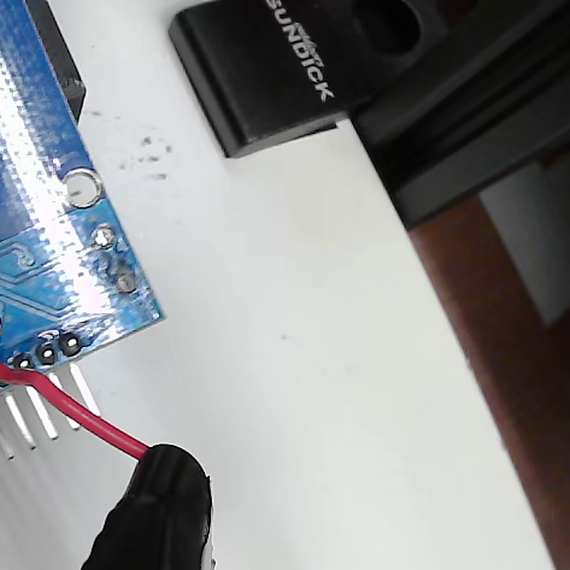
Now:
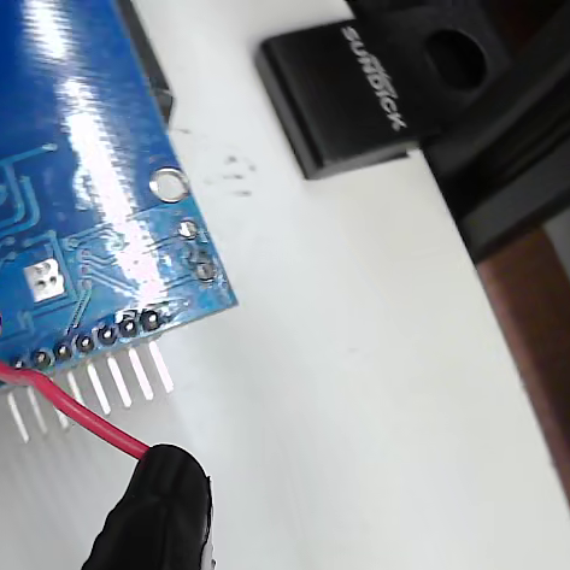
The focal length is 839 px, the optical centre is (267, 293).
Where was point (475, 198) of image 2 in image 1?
[411, 167]
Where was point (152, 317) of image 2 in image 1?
[71, 341]
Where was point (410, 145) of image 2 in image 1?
[338, 115]
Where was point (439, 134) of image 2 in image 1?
[369, 102]
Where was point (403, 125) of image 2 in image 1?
[330, 95]
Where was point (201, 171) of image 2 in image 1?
[115, 155]
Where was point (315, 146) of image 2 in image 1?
[236, 122]
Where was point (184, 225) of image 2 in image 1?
[101, 233]
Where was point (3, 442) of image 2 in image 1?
out of view
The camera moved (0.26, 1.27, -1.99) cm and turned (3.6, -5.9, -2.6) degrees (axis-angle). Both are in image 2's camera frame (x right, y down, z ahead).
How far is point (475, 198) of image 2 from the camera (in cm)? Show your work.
Same point in image 1: (411, 167)
Lens distortion: too large to triangulate
Depth ~ 28.4 cm
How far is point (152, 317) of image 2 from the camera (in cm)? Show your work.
Same point in image 1: (71, 341)
Lens distortion: too large to triangulate
Depth ~ 18.1 cm
